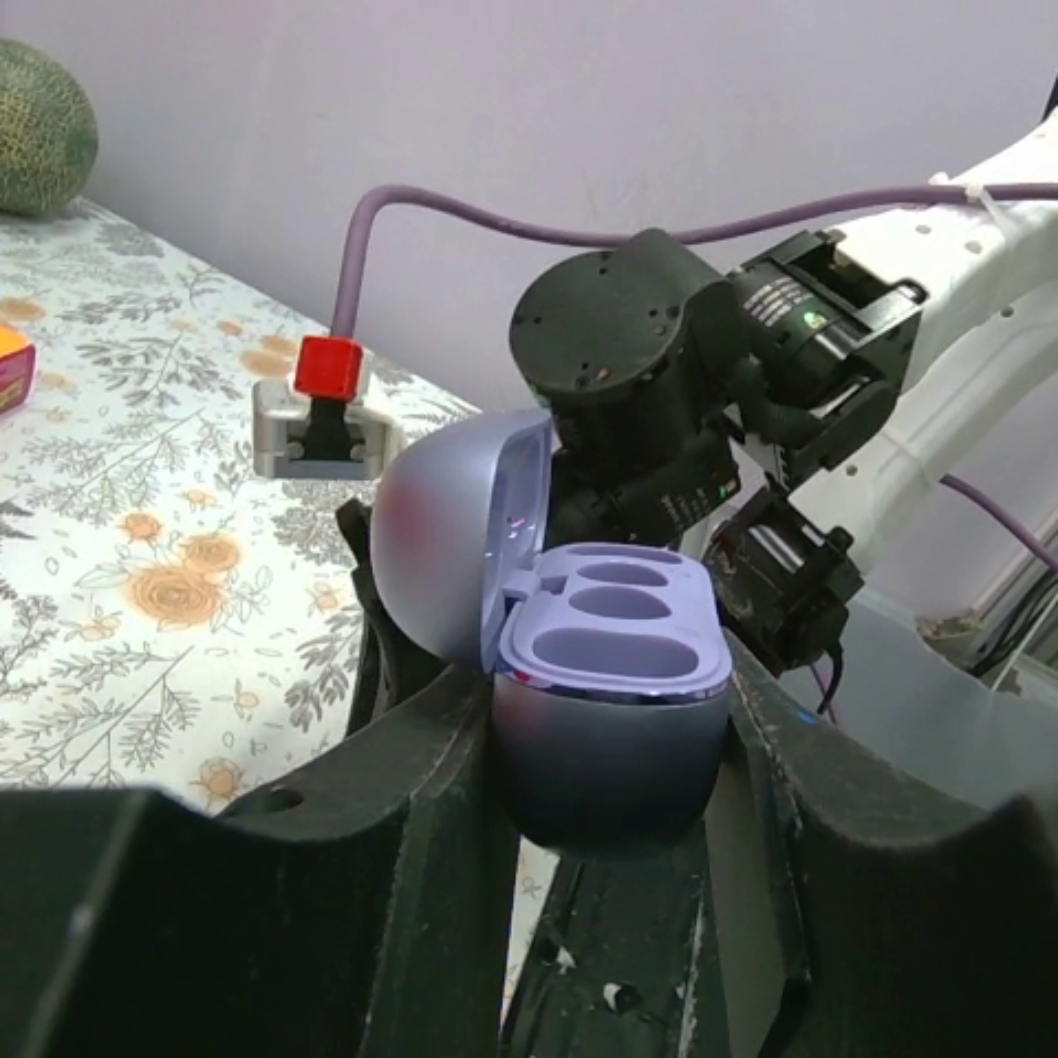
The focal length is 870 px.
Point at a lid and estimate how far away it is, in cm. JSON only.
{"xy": [466, 494], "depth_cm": 9.4}
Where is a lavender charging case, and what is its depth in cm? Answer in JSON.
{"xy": [598, 638], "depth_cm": 10.1}
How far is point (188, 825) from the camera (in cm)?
4.1
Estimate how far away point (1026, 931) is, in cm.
3.9
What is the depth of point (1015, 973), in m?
0.040
